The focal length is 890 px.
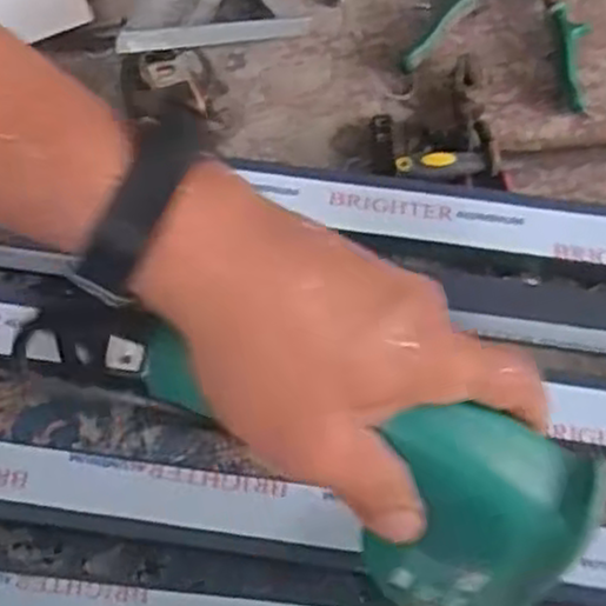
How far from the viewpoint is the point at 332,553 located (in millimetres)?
554

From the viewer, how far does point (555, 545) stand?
332mm

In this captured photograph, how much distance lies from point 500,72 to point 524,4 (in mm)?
77

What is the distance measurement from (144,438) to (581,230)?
341 mm

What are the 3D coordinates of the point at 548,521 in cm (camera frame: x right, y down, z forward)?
(9.1, 8.1, 32.8)

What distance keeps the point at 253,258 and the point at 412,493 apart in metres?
0.110

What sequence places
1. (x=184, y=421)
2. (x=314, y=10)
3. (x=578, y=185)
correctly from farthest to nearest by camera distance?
(x=314, y=10) > (x=578, y=185) > (x=184, y=421)

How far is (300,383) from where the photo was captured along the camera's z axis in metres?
0.284

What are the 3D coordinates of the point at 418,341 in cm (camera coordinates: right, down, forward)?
(3.8, 1.3, 29.3)

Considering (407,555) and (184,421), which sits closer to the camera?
(407,555)

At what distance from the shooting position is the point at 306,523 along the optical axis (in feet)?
1.834

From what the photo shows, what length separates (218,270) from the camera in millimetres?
267

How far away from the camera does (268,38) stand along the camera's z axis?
0.744m

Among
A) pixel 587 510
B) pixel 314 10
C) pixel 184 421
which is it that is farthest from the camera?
pixel 314 10

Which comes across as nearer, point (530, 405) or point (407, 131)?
point (530, 405)

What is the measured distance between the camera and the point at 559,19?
0.738m

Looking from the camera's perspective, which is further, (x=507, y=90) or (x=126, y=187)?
(x=507, y=90)

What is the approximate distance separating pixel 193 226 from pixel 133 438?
14.98 inches

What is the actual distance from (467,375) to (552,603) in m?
0.304

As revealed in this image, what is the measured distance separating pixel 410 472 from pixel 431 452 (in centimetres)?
1.1

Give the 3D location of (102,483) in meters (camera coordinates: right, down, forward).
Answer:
(-0.129, 0.116, 0.576)

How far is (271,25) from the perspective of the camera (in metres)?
0.734

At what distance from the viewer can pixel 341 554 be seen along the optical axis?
55.4 centimetres
